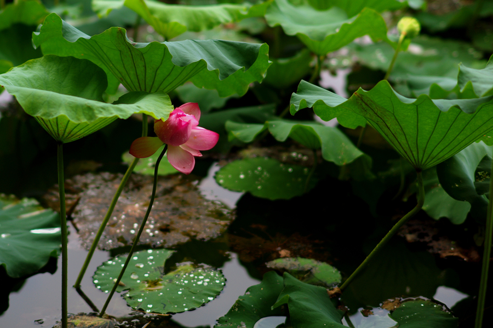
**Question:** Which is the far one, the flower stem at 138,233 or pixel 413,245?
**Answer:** pixel 413,245

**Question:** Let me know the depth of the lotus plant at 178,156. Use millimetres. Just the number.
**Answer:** 1060

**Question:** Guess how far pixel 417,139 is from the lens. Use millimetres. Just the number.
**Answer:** 1074

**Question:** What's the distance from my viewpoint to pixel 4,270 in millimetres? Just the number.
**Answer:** 1261

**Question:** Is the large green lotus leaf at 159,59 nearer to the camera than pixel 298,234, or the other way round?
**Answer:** large green lotus leaf at 159,59

